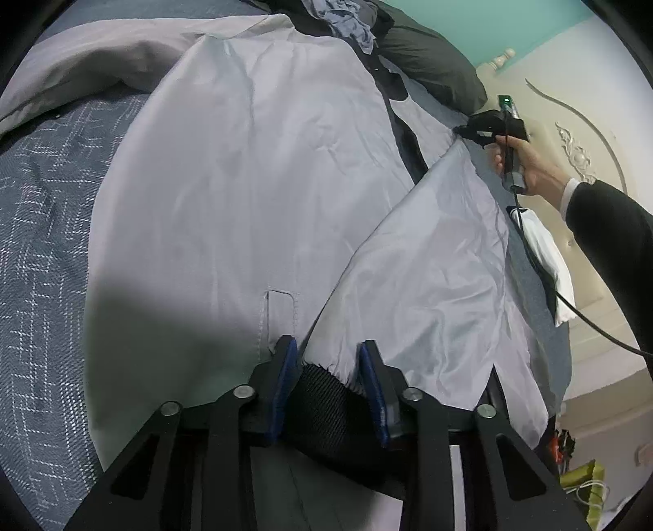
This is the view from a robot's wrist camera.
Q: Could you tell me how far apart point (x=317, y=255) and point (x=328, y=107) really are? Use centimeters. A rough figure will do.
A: Measured point to point, point (x=317, y=255) and point (x=328, y=107) are 14 centimeters apart.
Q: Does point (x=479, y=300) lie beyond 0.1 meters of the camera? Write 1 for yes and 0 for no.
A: 1
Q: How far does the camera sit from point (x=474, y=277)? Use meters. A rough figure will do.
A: Point (x=474, y=277) lies at roughly 0.20 meters from the camera.
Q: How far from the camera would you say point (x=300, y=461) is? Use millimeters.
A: In this image, the depth of point (x=300, y=461) is roughly 91 millimeters.
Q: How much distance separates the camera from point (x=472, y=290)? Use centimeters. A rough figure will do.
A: Point (x=472, y=290) is at a depth of 20 centimeters.
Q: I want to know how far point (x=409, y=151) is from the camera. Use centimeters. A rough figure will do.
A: From where the picture was taken, point (x=409, y=151) is about 24 centimeters away.
